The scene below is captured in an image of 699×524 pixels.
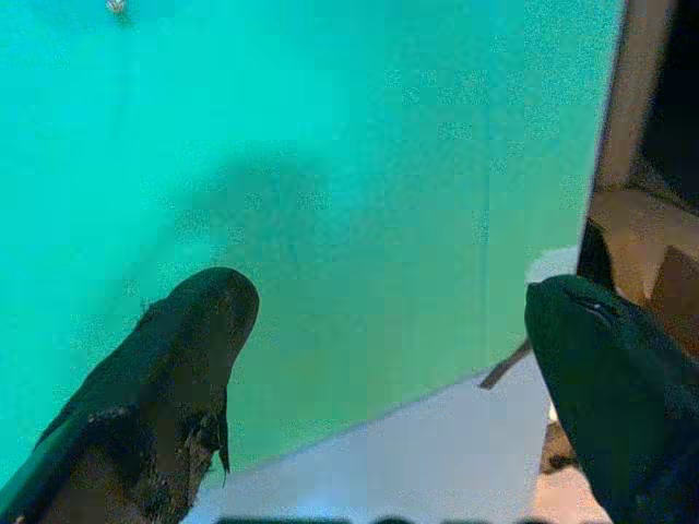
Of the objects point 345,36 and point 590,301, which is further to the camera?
point 345,36

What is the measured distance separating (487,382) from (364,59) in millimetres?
287

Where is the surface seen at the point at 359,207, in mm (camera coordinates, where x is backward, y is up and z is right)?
(-238, 28, 4)

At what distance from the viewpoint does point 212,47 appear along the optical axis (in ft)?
0.573

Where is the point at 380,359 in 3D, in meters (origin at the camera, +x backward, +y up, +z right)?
(-0.312, -0.069, 0.019)

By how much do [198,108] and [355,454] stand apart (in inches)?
11.82

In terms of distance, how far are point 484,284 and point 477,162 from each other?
0.308ft

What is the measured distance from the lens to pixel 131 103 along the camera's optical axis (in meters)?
0.175

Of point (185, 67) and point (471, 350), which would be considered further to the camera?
point (471, 350)

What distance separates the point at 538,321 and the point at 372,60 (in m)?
0.147

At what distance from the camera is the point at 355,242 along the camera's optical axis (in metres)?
0.249

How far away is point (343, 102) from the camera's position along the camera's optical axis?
20.4cm

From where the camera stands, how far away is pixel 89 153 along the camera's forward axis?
180mm

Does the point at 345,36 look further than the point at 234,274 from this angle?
Yes

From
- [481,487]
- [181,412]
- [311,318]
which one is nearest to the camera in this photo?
[181,412]

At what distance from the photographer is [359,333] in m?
0.291

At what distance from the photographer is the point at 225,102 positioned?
0.614ft

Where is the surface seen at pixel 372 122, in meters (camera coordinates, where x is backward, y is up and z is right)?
(-0.214, 0.067, 0.009)

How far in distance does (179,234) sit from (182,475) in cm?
15.9

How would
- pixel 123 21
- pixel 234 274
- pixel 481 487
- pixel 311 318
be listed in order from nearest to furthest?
pixel 234 274, pixel 123 21, pixel 311 318, pixel 481 487

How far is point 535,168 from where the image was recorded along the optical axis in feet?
0.868

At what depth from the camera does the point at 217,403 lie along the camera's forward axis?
8.3cm

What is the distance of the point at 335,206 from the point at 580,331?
0.541ft
